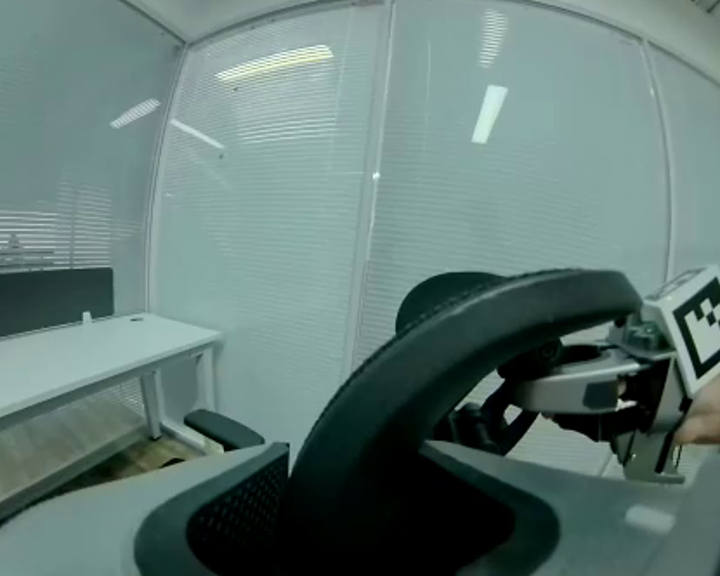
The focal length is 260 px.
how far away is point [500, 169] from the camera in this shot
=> It's 83.7 centimetres away.
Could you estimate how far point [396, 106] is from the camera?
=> Depth: 90.6 centimetres.
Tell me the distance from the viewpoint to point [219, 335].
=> Estimated at 106.3 centimetres.
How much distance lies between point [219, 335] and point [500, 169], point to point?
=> It's about 130.4 centimetres.
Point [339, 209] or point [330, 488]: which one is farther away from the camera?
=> Point [339, 209] sits farther back.
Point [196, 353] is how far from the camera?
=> The camera is 94.7 centimetres from point [196, 353].
